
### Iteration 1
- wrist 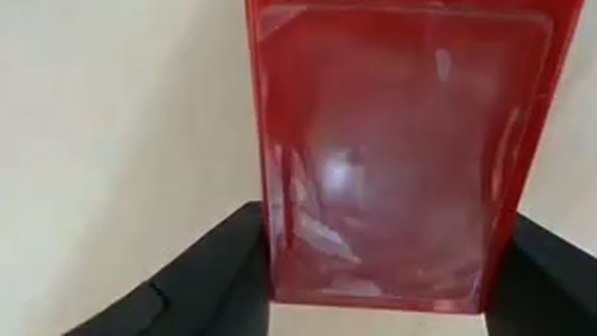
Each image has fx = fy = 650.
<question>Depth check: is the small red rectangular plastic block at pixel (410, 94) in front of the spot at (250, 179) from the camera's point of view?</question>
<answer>yes</answer>
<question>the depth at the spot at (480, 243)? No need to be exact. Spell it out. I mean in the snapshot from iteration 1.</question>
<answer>three inches</answer>
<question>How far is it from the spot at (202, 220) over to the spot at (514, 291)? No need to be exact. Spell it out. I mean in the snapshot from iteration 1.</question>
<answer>four inches</answer>

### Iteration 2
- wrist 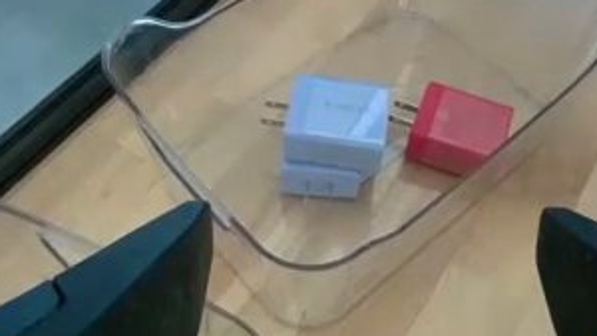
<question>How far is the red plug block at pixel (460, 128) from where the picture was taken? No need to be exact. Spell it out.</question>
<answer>fifteen inches</answer>

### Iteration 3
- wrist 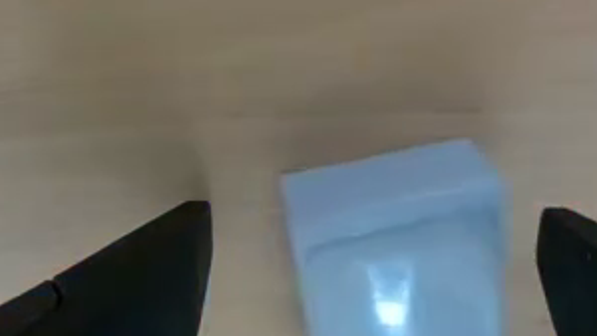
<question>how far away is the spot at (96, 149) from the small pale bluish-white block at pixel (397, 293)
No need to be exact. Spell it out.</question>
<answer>two inches</answer>
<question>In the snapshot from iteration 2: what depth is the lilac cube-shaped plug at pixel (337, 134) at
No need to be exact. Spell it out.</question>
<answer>fourteen inches</answer>

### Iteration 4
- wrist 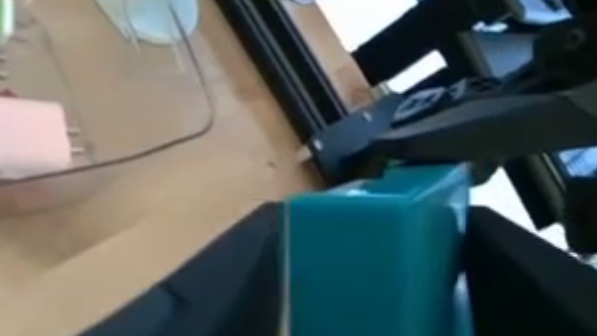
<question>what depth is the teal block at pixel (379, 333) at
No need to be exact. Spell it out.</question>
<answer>three inches</answer>
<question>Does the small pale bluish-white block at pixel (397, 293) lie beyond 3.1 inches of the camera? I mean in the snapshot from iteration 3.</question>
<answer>yes</answer>
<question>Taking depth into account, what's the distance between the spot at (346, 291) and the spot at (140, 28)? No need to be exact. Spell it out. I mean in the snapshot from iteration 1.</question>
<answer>four inches</answer>
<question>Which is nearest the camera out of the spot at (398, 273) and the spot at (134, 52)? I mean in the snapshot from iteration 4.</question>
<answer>the spot at (398, 273)</answer>
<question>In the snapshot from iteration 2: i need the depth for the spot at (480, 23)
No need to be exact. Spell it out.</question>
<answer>nineteen inches</answer>
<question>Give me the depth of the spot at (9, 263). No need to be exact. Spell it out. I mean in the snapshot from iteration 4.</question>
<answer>fifteen inches</answer>
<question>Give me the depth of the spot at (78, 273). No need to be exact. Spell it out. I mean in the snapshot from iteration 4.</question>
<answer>sixteen inches</answer>
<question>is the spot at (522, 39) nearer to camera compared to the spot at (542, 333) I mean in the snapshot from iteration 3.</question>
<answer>yes</answer>
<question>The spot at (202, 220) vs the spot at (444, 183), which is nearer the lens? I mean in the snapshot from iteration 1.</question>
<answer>the spot at (444, 183)</answer>
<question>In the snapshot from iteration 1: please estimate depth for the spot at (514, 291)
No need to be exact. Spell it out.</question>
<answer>three inches</answer>
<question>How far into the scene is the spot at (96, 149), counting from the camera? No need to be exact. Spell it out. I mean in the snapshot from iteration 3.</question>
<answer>four inches</answer>
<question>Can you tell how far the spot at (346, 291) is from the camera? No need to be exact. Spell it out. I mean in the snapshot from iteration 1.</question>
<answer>four inches</answer>
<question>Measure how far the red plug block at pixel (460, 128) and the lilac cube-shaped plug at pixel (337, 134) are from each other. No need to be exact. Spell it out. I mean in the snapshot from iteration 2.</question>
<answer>three inches</answer>
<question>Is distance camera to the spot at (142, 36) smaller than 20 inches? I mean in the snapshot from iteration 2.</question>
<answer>yes</answer>
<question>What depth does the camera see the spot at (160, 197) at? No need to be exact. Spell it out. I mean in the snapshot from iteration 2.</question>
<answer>fifteen inches</answer>
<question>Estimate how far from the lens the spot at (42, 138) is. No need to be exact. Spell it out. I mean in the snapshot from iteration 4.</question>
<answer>fourteen inches</answer>
